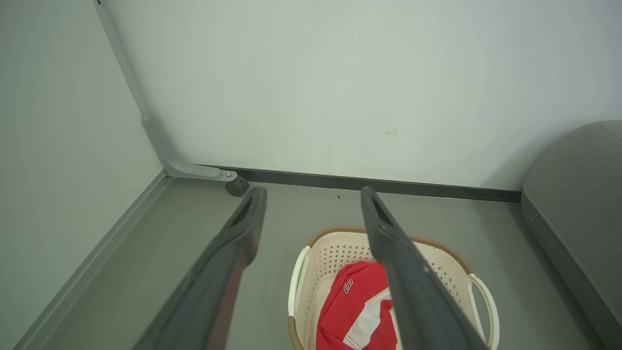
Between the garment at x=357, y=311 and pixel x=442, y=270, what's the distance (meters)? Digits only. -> 0.181
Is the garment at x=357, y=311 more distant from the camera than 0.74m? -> no
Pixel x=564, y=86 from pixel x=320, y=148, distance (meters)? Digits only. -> 0.572
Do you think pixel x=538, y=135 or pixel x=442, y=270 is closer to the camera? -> pixel x=442, y=270
